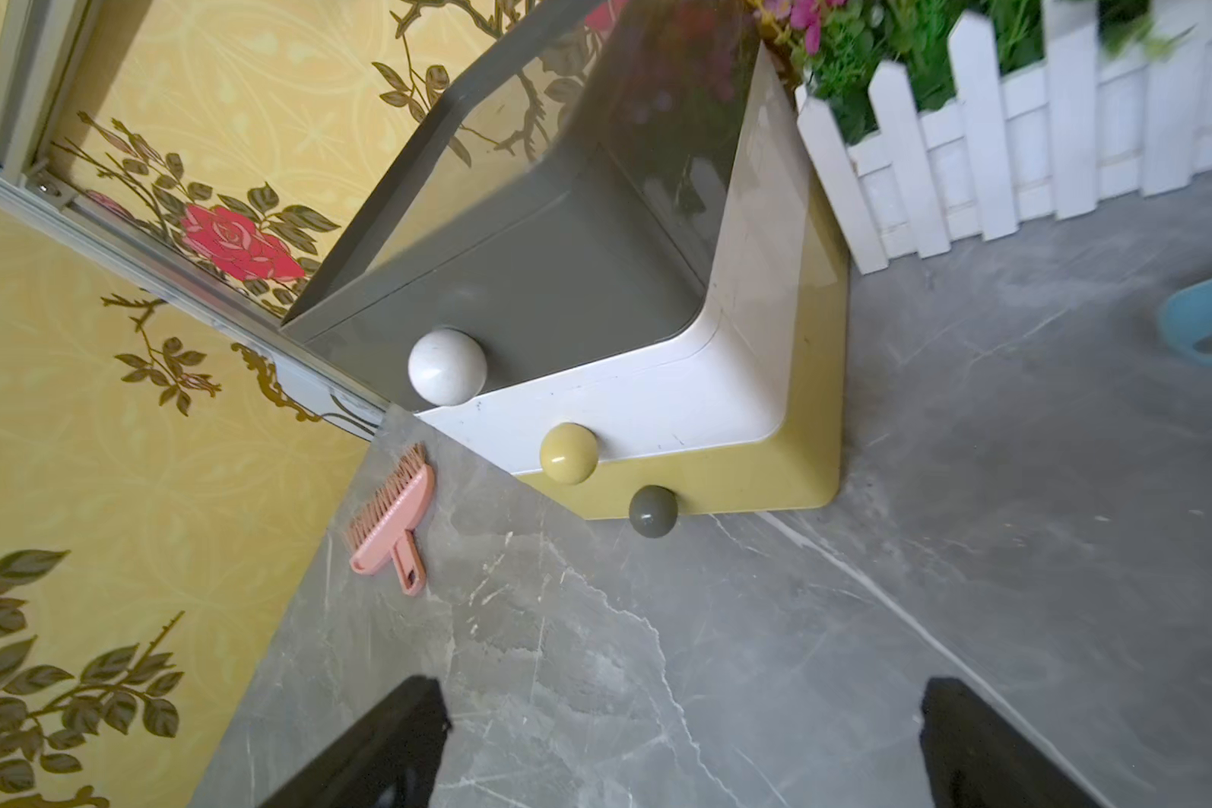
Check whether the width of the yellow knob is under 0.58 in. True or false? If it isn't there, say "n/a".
False
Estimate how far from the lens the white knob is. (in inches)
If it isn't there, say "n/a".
Looking through the camera, the white knob is about 7.8 in away.
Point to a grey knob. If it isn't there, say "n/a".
(652,511)
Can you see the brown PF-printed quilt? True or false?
False
